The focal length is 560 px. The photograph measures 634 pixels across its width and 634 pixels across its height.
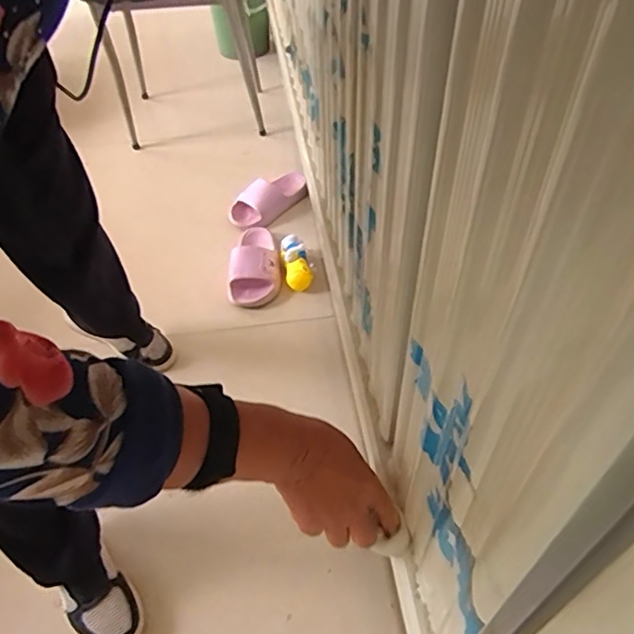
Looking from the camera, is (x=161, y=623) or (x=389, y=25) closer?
(x=389, y=25)

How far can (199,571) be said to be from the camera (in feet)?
2.722

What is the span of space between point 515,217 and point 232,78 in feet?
5.849

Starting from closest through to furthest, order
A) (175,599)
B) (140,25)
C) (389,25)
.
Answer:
(389,25) → (175,599) → (140,25)

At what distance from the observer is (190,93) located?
1.733 m

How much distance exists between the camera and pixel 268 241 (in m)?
1.211

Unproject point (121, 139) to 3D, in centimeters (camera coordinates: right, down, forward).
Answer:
(-53.2, -48.4, 151.8)

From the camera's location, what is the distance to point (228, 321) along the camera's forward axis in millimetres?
1161

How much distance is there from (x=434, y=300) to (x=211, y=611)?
68.2 centimetres

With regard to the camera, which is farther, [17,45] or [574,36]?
[17,45]

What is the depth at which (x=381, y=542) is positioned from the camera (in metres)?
0.459

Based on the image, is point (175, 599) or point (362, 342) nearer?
point (362, 342)

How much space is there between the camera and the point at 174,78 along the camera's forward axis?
1717mm

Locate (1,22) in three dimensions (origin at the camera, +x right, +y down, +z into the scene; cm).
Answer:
(-13.7, -12.8, 24.3)

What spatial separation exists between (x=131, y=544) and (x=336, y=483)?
1.828 ft

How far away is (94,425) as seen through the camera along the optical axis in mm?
289

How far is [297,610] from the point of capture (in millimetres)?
798

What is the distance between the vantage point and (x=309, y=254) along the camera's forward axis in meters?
1.227

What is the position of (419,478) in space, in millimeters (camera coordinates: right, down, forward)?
(73, 115, 398)

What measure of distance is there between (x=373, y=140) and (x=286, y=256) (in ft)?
2.494

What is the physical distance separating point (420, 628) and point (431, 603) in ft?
0.064

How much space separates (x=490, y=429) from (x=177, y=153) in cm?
143.4

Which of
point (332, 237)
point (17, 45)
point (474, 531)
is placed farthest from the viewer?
point (332, 237)
